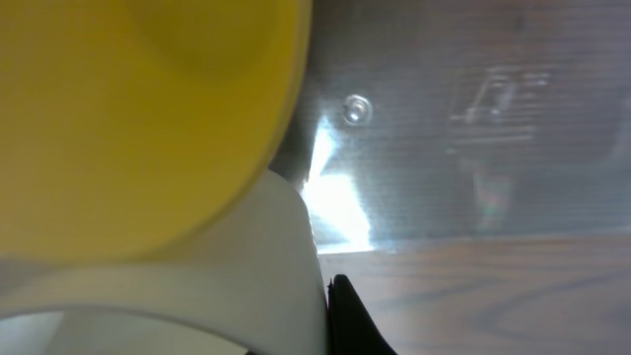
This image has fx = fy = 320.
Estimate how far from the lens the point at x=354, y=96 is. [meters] The distance between the lens and the point at x=354, y=96 is 0.130m.
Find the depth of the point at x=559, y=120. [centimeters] The point at x=559, y=120 appears at a camera distance of 13.7cm.
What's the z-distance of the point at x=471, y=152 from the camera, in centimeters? Looking through the camera, the point at x=471, y=152 is about 14.5cm away.
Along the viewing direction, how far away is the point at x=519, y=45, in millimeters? Looking through the camera, the point at x=519, y=45 is about 120mm away.
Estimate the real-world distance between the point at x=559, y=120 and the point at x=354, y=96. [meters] Taking depth into account, the point at x=559, y=120 and the point at x=354, y=96 are 0.091m apart.
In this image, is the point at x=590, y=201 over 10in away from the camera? no
